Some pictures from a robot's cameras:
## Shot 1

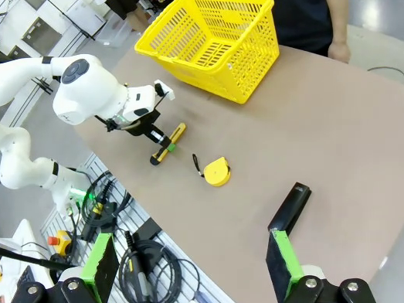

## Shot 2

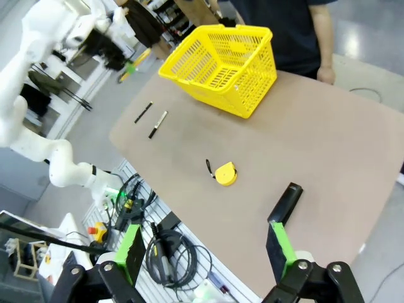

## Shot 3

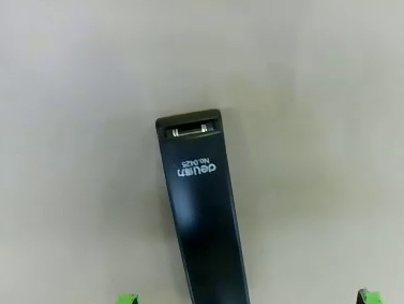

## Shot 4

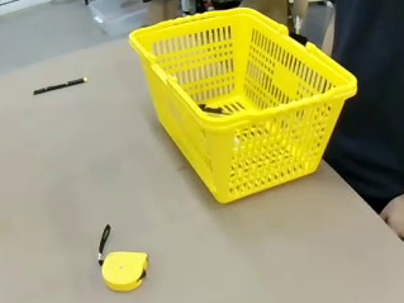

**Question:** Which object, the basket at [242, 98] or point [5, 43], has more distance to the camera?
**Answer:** The more distant is point [5, 43].

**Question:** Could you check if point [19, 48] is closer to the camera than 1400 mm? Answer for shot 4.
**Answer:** no

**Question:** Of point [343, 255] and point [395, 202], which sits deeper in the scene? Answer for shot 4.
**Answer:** Point [395, 202] is further.

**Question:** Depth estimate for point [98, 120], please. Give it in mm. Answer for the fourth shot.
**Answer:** Roughly 944 mm from the viewpoint.

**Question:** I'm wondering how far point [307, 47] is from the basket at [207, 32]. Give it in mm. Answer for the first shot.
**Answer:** approx 335 mm

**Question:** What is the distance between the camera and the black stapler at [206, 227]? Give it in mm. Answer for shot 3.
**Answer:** Approximately 167 mm.

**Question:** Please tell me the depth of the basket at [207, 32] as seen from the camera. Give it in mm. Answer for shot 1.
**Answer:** The depth is 870 mm.

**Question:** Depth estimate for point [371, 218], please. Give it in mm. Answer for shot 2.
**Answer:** It's 403 mm away.

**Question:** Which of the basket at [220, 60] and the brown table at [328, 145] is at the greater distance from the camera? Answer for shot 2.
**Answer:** That would be the basket.

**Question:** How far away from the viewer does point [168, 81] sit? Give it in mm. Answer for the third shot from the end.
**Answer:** Looks like 1069 mm.

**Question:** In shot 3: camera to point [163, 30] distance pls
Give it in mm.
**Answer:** That's 180 mm.

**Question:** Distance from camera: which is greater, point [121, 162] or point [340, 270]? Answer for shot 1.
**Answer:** I think point [121, 162].

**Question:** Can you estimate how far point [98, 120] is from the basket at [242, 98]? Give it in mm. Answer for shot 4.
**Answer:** Somewhere around 303 mm.

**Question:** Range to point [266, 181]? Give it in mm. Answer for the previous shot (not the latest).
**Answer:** It's about 210 mm away.

